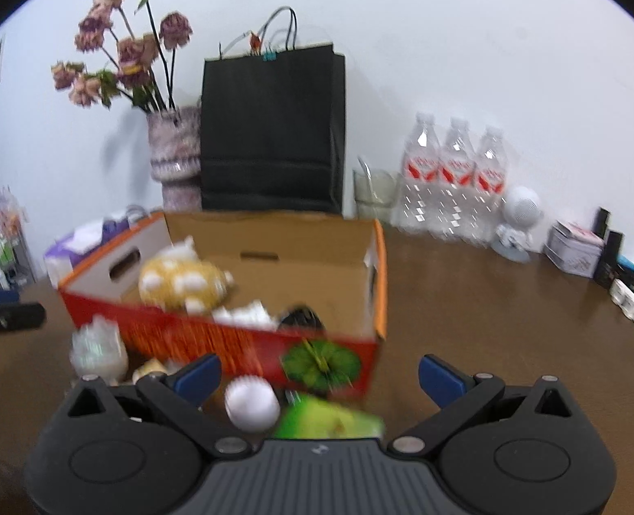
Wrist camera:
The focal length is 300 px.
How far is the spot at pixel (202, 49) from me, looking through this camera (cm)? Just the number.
52.6
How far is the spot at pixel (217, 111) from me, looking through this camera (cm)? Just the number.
48.1
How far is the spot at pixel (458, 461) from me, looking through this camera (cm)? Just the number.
4.4
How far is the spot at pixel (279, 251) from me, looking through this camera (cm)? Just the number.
43.3
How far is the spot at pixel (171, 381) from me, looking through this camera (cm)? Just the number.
8.9
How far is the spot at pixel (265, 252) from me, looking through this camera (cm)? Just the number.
43.6
